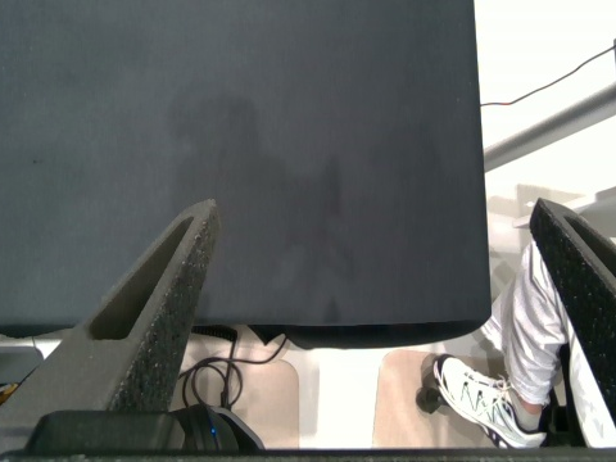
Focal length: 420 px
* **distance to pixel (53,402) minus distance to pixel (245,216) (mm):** -254
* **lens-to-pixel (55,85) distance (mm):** 302
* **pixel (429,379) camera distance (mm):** 1026
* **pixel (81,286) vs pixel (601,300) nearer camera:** pixel (601,300)
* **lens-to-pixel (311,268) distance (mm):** 327
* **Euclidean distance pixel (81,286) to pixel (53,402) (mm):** 245
